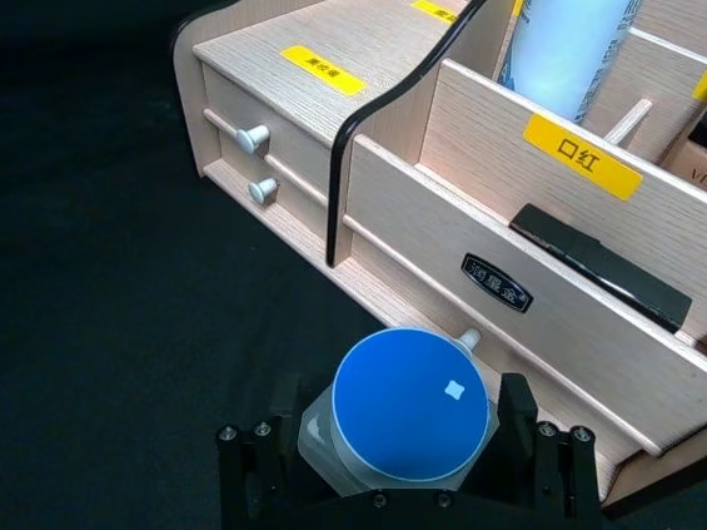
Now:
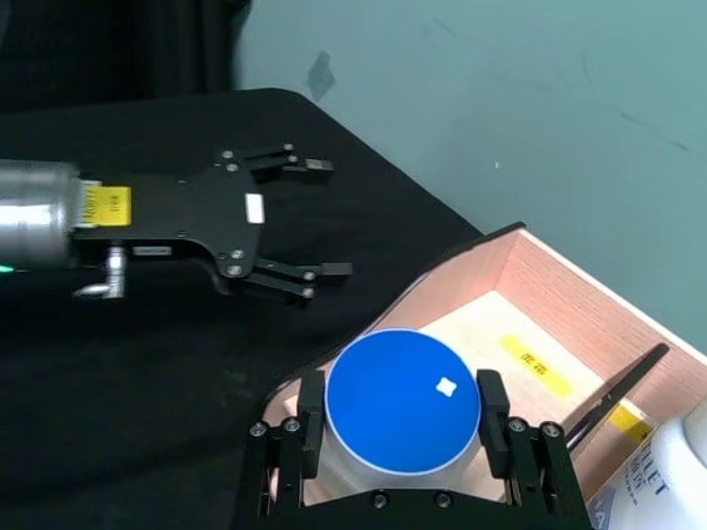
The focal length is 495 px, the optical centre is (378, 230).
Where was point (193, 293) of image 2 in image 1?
[102, 49]
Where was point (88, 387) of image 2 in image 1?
[3, 124]
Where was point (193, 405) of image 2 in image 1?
[119, 127]
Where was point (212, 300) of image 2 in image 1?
[124, 52]
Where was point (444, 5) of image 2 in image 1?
out of view
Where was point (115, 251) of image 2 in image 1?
out of view
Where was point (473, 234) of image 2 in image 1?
out of view
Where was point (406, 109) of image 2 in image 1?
out of view
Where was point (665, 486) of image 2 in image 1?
out of view
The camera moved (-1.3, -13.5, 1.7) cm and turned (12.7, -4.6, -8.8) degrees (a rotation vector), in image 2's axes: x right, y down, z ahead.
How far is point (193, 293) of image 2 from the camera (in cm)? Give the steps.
Match in image 1: (102, 49)
Lens distortion: small
Without the rotation = (102, 49) rotated by (-12.7, 4.6, 8.8) degrees = (186, 137)
Parallax in y = 137 - 293 = -156 px
Pixels from centre = 137 - 230 = -93 px
Depth = (focal length * move down - pixels from centre * move ahead) / parallax = (495 * (-13.5) - (-93) * 1.7) / (-156) = (-6682.5 - (-158.1)) / (-156) = -6524.4 / (-156) = 41.8 cm
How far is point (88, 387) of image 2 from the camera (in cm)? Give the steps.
Match in image 1: (3, 124)
Lens distortion: small
Without the rotation = (3, 124) rotated by (-12.7, 4.6, 8.8) degrees = (83, 189)
Parallax in y = 189 - 387 = -198 px
Pixels from centre = 189 - 230 = -41 px
Depth = (focal length * move down - pixels from centre * move ahead) / parallax = (495 * (-13.5) - (-41) * 1.7) / (-198) = (-6682.5 - (-69.7)) / (-198) = -6612.8 / (-198) = 33.4 cm
